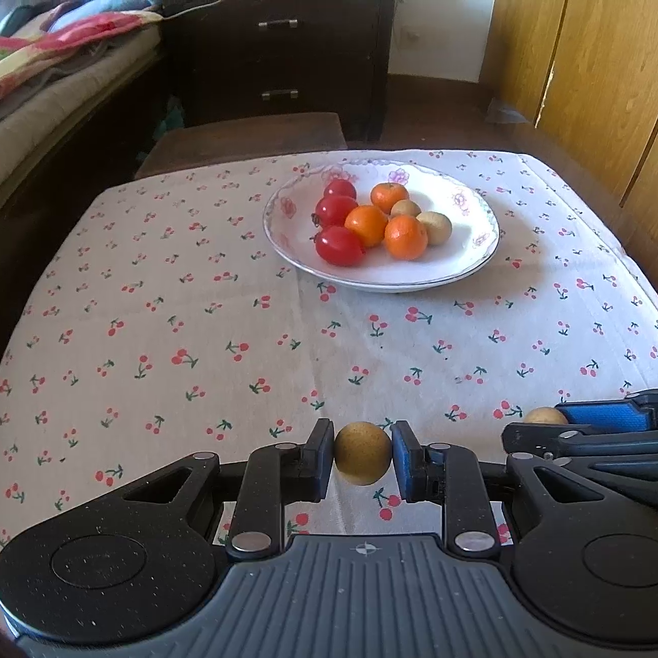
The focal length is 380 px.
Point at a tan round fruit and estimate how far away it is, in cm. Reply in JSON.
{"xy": [362, 448], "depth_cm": 13.9}
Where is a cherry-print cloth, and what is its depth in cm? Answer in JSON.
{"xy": [165, 336], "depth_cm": 23.6}
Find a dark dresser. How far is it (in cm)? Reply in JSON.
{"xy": [241, 58], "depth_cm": 69.1}
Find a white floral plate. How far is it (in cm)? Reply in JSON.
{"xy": [471, 245], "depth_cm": 28.7}
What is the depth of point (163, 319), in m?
0.244
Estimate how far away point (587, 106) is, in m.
0.685
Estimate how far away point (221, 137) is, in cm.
44.1
